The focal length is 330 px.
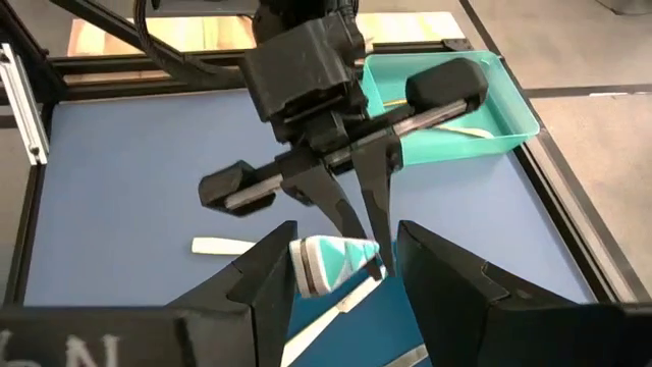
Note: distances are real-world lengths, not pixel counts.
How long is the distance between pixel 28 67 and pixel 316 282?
0.554 meters

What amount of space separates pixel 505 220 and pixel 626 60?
104.22 inches

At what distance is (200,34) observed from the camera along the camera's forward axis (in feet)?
1.988

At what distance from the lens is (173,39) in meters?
0.591

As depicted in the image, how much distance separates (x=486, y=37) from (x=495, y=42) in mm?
68

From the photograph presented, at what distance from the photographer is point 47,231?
1.346ft

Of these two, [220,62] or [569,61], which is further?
[569,61]

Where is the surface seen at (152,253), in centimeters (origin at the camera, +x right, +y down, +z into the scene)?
(-21.7, 9.2, 41.7)

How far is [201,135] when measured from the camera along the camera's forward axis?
1.671 feet

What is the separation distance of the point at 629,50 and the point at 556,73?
2.413ft

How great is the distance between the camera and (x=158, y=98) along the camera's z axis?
0.529m

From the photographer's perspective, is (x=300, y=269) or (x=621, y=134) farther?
(x=621, y=134)

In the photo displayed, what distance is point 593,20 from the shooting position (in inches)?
96.14

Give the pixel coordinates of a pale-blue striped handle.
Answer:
[331,263]

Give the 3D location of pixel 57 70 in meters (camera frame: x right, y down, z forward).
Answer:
(-0.393, -0.161, 0.483)

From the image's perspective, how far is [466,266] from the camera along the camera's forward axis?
0.074 metres

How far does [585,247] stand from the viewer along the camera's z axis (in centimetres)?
49.3

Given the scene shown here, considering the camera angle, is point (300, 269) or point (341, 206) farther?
point (341, 206)
